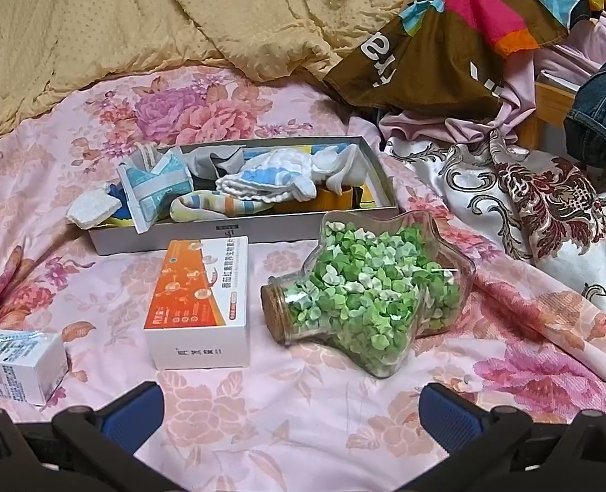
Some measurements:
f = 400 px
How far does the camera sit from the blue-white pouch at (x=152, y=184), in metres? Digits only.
0.403
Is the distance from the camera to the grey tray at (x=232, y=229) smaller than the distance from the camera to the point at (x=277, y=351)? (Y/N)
N.
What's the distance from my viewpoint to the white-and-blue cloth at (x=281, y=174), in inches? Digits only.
16.8
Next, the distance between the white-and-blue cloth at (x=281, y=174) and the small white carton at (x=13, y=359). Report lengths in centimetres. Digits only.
31.6
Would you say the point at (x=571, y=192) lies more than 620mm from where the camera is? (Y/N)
N.
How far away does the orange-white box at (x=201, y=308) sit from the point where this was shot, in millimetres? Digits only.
294
